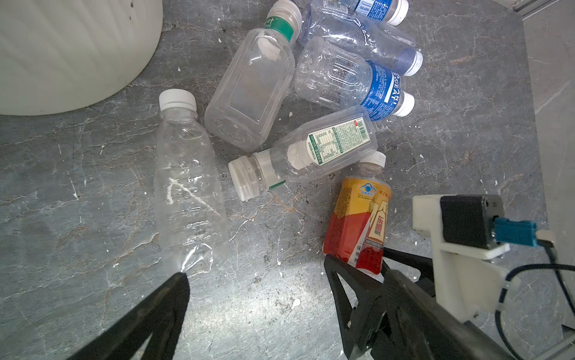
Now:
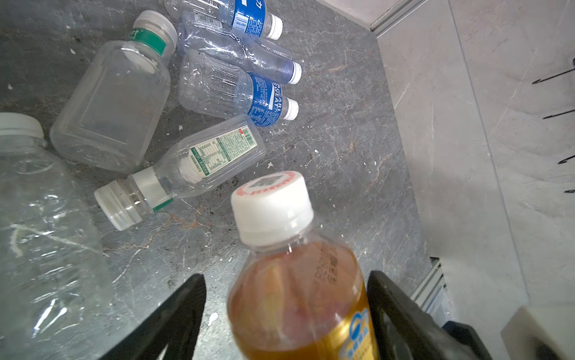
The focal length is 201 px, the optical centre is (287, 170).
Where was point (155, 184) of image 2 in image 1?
[269, 165]
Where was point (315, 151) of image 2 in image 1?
[420, 156]
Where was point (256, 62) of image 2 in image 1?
[375, 50]
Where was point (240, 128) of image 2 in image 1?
[355, 120]
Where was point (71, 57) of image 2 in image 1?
[218, 45]
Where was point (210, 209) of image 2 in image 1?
[306, 198]
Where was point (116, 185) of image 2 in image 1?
[246, 160]
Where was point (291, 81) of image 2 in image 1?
[407, 72]
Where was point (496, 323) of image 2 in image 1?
out of view
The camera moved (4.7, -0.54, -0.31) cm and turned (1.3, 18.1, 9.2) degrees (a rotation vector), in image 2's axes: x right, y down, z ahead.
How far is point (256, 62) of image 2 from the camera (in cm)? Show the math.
Match in image 1: (375, 50)
Lens distortion: small, but non-square pixels can throw off triangulation
Estimated depth ≈ 27.9 cm
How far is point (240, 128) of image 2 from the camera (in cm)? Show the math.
Match in image 1: (355, 120)
Lens distortion: small
With the camera's turn undone = (355, 120) rotated by (-1.3, -18.1, -9.2) degrees = (281, 122)
Shift in x = 281 - 240 = 41 px
Pixels from centre = 281 - 287 = -6 px
Depth = (focal length * move right - pixels from centre * move ahead) / shift = (201 * 4.7 - (-6) * (-0.31)) / 41 = (944.7 - 1.86) / 41 = 942.84 / 41 = 23.0 cm
